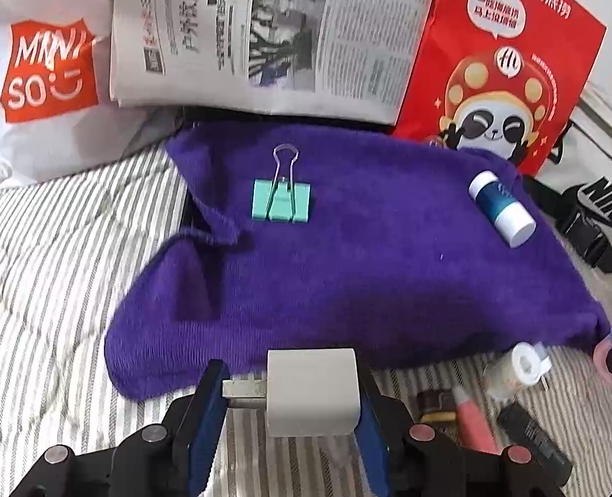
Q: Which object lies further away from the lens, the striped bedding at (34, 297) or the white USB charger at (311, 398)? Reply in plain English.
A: Comparing how far the striped bedding at (34, 297) and the white USB charger at (311, 398) are from the camera, the farther is the striped bedding.
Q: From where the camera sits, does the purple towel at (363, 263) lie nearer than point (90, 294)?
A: nope
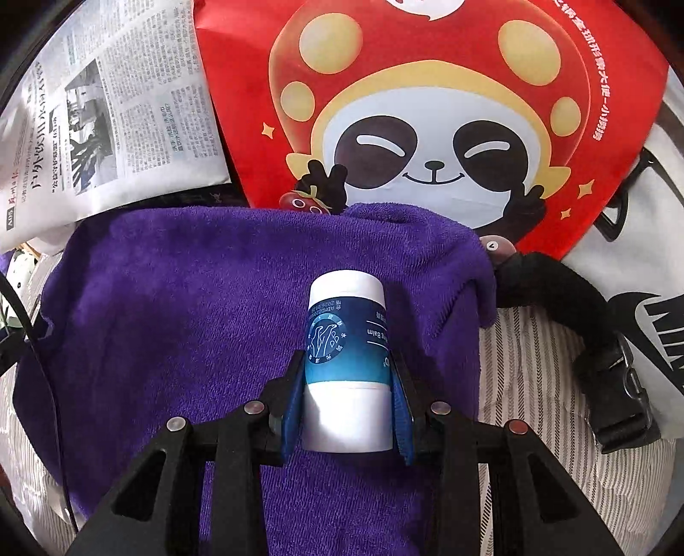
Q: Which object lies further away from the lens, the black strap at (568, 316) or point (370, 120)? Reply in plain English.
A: Comparing how far the black strap at (568, 316) and point (370, 120) are from the camera, the farther is the black strap at (568, 316).
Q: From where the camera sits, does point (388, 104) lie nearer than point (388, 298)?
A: yep
